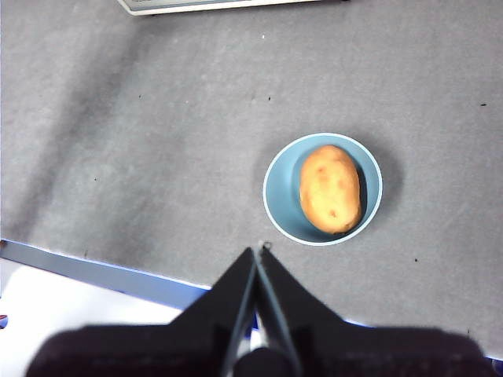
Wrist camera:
**Question:** If the potato slid sideways at a constant speed, which way, left or right, would get it out of the photo later?
A. right
B. left
**Answer:** B

**Question:** If this image were projected onto a see-through screen, is the potato on the right or left for viewers behind the screen?
A. right
B. left
**Answer:** B

